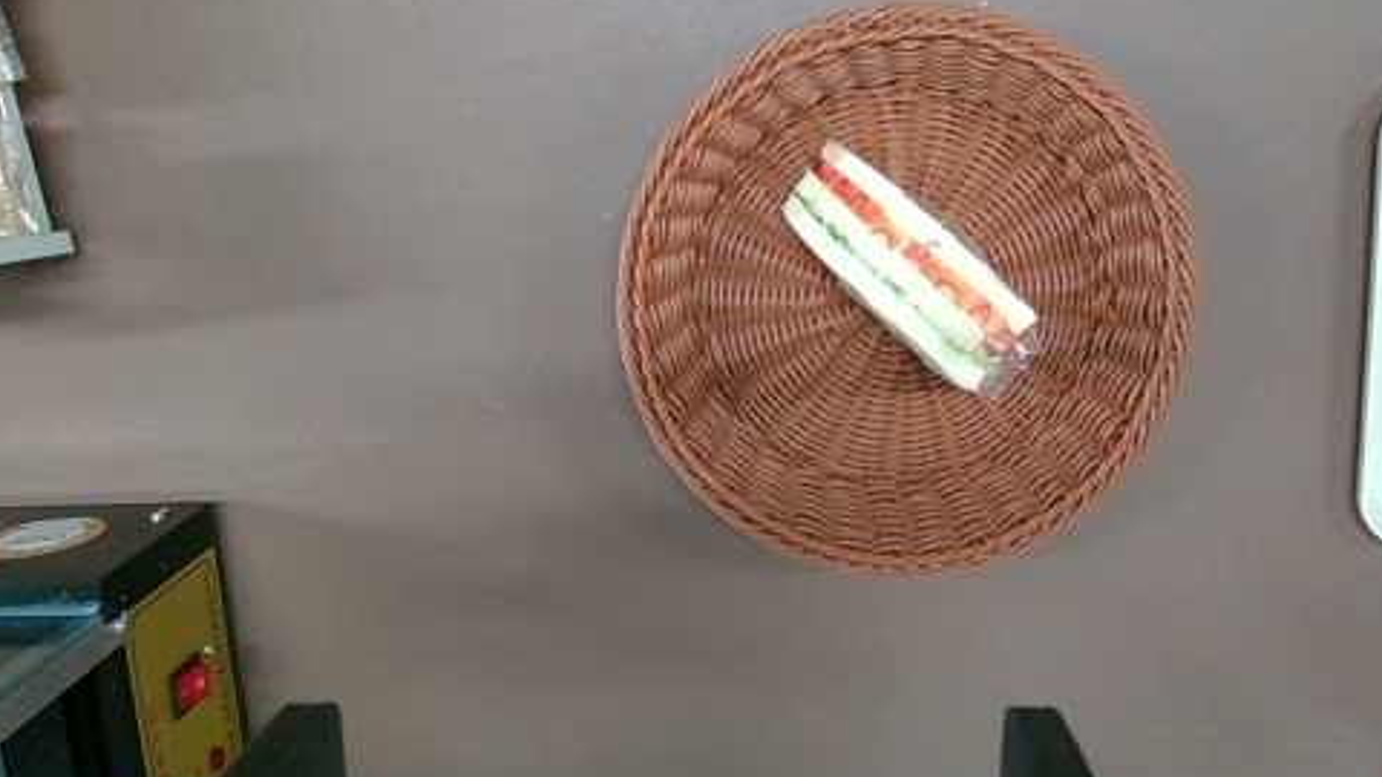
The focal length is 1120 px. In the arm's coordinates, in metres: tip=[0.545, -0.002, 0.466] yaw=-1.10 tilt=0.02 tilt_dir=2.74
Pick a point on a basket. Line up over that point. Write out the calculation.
Basket: pixel (701, 407)
Going straight down, the gripper lands at: (748, 316)
Offset right in the picture ~ -0.026 m
Offset up in the picture ~ -0.047 m
Picture right, in the arm's axes = (cos(yaw), sin(yaw)) = (cos(-1.10), sin(-1.10)) = (0.454, -0.891)
Picture up, in the arm's axes = (-sin(yaw), cos(yaw)) = (0.891, 0.454)
Move = offset right * picture right + offset up * picture up = -0.026 * (0.454, -0.891) + (-0.047) * (0.891, 0.454) = (-0.054, 0.002) m
Goal = tip + move = (0.545, -0.002) + (-0.054, 0.002) = (0.491, 0.000) m
Length of the move = sqrt((-0.054)**2 + 0.002**2) = 0.054 m
Lined up already (within 0.02 m)? 0.054 >= 0.02, so no
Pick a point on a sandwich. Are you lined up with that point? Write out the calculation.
Sandwich: pixel (908, 266)
Going straight down, the gripper lands at: (748, 316)
Offset right in the picture ~ 0.077 m
Offset up in the picture ~ 0.033 m
Picture right, in the arm's axes = (cos(yaw), sin(yaw)) = (cos(-1.10), sin(-1.10)) = (0.454, -0.891)
Picture up, in the arm's axes = (-sin(yaw), cos(yaw)) = (0.891, 0.454)
Move = offset right * picture right + offset up * picture up = 0.077 * (0.454, -0.891) + 0.033 * (0.891, 0.454) = (0.064, -0.054) m
Goal = tip + move = (0.545, -0.002) + (0.064, -0.054) = (0.609, -0.056) m
Length of the move = sqrt(0.064**2 + (-0.054)**2) = 0.084 m
Lined up (within 0.02 m)? 0.084 >= 0.02, so no
